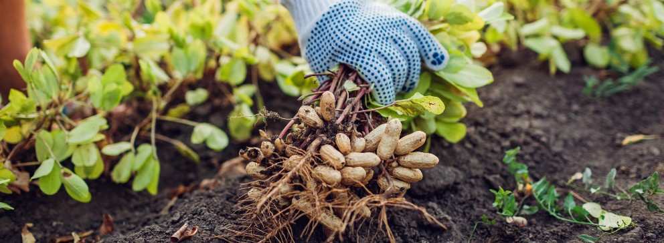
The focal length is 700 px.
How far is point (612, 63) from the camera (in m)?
0.895
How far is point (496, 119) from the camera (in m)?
0.769
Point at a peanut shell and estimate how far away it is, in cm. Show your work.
Pixel: (418, 160)
Opposite edges: (397, 159), (438, 161)
Size in the image = √((438 - 397)² + (161 - 159)²) = 41 px
Real size ≈ 3.1 cm
Distance = focal length × real size / size in the image = 700 × 3.1 / 41 = 52.9 cm
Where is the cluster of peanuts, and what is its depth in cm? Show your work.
Pixel: (349, 153)
Opposite edges: (243, 150), (437, 158)
Size in the image = √((437 - 243)² + (158 - 150)²) = 194 px
Real size ≈ 14.6 cm
Distance = focal length × real size / size in the image = 700 × 14.6 / 194 = 52.7 cm
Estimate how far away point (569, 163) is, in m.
0.717
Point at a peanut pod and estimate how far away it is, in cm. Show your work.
Pixel: (318, 214)
Opposite edges: (292, 199), (341, 227)
Size in the image = √((341 - 292)² + (227 - 199)²) = 56 px
Real size ≈ 4.2 cm
Distance = focal length × real size / size in the image = 700 × 4.2 / 56 = 52.5 cm
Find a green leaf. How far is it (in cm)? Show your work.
Pixel: (468, 76)
Opposite edges: (436, 73), (492, 77)
Size in the image = √((492 - 436)² + (77 - 73)²) = 56 px
Real size ≈ 5.2 cm
Distance = focal length × real size / size in the image = 700 × 5.2 / 56 = 65.0 cm
